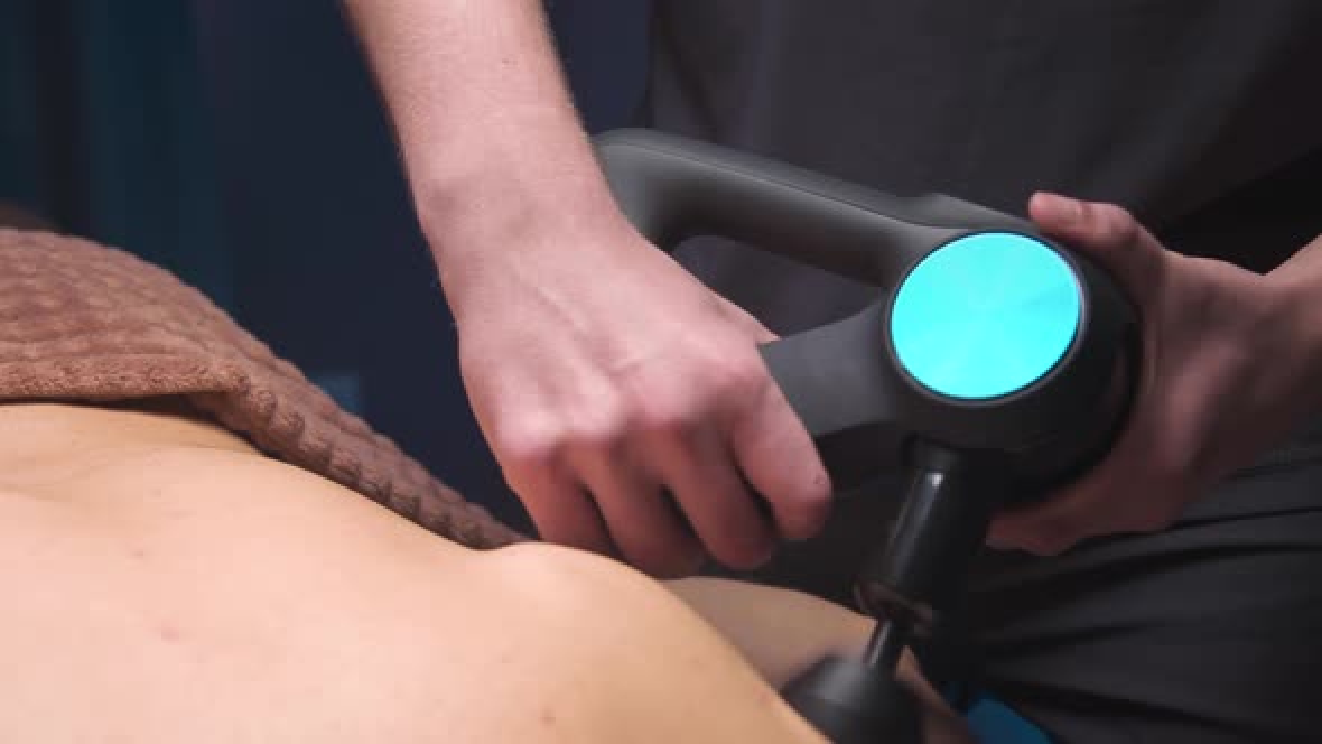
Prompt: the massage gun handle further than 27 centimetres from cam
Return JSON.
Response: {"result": true}

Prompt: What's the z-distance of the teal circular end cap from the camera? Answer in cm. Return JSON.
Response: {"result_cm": 58.5}

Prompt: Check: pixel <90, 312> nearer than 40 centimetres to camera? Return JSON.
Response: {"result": false}

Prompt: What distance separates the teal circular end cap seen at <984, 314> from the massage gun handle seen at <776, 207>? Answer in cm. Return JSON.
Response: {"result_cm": 9.3}

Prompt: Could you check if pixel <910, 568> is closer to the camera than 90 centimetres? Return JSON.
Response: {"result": true}

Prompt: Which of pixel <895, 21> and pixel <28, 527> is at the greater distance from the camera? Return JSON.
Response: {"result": "pixel <895, 21>"}

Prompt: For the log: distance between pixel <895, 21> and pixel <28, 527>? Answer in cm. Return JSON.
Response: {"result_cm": 45.0}

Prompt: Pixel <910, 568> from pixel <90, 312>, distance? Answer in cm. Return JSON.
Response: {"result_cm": 30.9}

